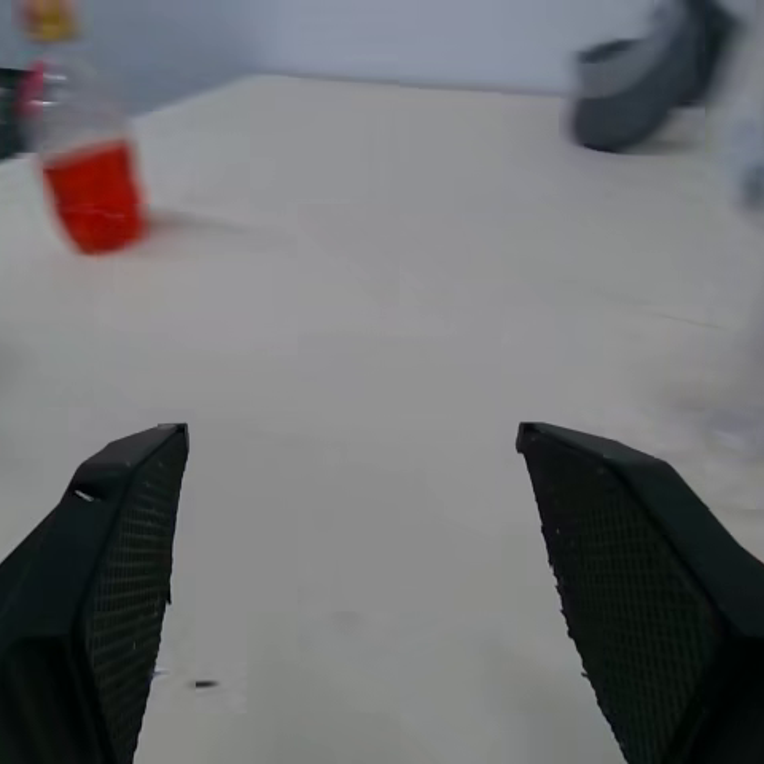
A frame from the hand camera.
Depth to the bottle located at column 77, row 123, please. Use inches. Format: JSON Answer: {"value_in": 16}
Tell me how long the bottle located at column 77, row 123 is, end to end. Use inches. Format: JSON Answer: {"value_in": 5}
Does the bottle located at column 77, row 123 fit in 5 inches of space side to side? Format: JSON Answer: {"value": true}
